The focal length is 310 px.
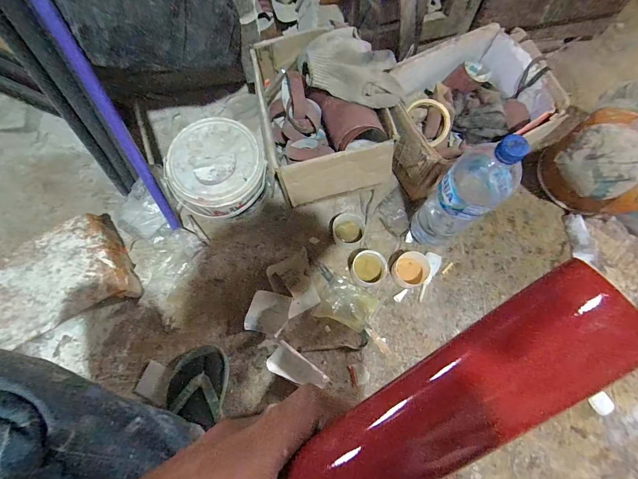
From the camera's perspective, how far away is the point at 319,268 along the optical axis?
2.098 ft

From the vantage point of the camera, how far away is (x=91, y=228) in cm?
58.1

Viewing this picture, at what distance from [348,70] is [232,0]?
0.227m

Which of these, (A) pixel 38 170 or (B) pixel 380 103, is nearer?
(B) pixel 380 103

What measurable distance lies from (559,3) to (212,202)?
872 mm

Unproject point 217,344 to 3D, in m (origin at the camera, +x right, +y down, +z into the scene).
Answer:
(-0.202, 0.208, 0.608)

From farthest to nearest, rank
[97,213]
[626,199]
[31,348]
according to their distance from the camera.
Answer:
1. [97,213]
2. [31,348]
3. [626,199]

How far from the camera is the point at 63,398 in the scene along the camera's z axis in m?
0.293

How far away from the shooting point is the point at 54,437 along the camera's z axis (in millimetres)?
273

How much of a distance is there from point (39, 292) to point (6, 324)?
69mm

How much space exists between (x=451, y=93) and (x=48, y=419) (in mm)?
764

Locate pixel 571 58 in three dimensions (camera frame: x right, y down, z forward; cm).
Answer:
(68.6, -49.2, 83.1)

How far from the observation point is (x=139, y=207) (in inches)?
25.67

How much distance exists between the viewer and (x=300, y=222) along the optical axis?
0.674 m

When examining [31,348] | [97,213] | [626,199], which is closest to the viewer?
[626,199]

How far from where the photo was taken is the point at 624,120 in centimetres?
53.3

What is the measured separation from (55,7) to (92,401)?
0.493 m

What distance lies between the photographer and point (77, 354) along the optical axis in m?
0.603

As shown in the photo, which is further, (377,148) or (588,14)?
(588,14)

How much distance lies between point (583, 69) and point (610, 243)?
49.9 cm

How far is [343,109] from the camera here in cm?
54.3

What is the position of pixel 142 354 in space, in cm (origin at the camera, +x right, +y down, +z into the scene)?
(-34.9, 22.8, 60.4)

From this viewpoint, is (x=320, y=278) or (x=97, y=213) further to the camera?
(x=97, y=213)
